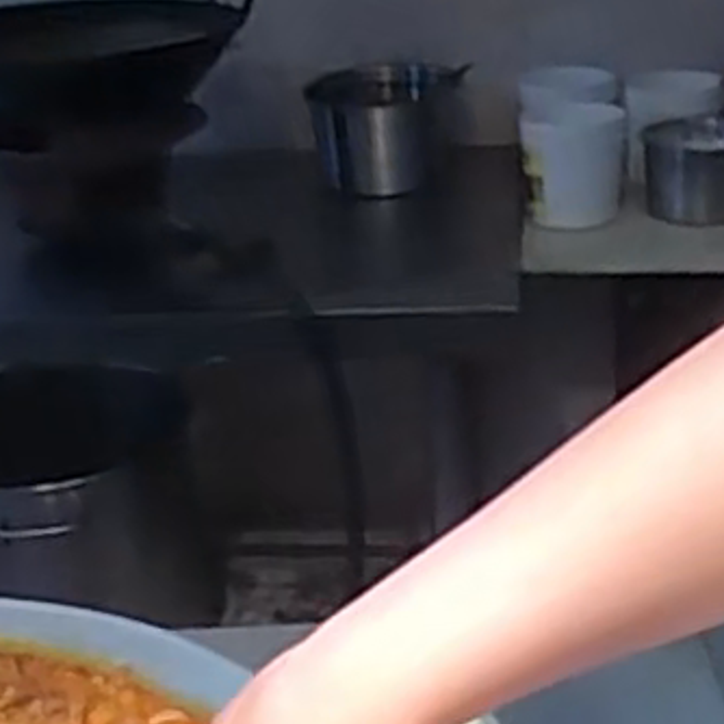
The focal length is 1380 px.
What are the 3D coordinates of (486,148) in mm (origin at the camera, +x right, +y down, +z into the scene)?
(164, -280, 1835)

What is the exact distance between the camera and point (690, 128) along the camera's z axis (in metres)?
1.691

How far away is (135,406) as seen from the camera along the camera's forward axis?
201.2cm

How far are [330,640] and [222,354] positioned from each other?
109.2cm

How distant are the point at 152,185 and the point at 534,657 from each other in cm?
128.9

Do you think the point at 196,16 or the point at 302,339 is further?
the point at 196,16

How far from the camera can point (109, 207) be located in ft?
5.179

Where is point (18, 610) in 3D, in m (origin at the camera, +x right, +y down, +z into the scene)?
(-0.190, 0.137, 0.755)

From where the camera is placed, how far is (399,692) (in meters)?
0.358

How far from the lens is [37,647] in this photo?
0.740 m

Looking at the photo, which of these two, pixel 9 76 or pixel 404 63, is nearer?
pixel 9 76

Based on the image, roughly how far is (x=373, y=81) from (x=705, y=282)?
1.797 ft

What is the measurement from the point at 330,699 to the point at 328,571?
5.873 ft

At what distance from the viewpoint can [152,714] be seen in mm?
681

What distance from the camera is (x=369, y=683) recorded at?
0.363 m

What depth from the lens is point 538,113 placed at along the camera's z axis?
5.473ft

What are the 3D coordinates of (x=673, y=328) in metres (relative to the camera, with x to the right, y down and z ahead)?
(0.357, -0.038, 1.597)

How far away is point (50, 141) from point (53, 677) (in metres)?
0.963

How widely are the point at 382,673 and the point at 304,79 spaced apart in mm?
1529

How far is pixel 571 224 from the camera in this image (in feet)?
5.351

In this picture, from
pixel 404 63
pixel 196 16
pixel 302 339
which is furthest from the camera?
pixel 404 63

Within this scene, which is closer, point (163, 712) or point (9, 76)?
point (163, 712)

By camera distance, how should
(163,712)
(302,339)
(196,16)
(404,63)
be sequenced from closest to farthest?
(163,712), (302,339), (196,16), (404,63)
